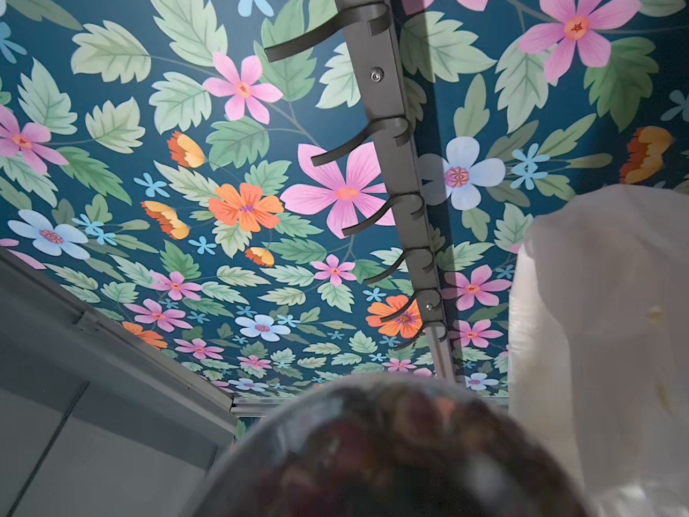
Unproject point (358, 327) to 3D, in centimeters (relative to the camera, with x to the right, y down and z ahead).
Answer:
(2.9, 10.5, 61.3)

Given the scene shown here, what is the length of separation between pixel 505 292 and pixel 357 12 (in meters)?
0.392

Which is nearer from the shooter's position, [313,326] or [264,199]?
[264,199]

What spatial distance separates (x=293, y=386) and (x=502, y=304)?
1.795ft

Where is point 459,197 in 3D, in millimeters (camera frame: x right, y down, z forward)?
(123, -61, 368)

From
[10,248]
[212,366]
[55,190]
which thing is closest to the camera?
[55,190]

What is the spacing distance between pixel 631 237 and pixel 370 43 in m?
0.182

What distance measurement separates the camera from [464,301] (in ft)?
1.686

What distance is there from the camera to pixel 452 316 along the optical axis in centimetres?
54.7

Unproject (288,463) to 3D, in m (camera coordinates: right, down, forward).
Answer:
(-0.011, 0.041, 0.082)

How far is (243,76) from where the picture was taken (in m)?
0.302

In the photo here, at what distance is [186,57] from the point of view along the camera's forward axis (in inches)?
11.68

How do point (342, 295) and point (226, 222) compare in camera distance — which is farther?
point (342, 295)

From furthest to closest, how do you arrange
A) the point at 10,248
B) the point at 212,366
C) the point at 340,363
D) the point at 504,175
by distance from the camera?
the point at 212,366 → the point at 340,363 → the point at 10,248 → the point at 504,175

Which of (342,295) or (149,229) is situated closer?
(149,229)

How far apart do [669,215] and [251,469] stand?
6.54 inches

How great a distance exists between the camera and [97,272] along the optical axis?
581 millimetres

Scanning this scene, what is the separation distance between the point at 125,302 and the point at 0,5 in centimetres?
44.7

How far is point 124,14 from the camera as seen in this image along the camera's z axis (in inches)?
10.97

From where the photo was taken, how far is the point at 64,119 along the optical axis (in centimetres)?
36.5

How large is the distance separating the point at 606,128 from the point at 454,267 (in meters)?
0.224

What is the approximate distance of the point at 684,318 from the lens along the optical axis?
98mm

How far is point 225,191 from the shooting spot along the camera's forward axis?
1.350 ft
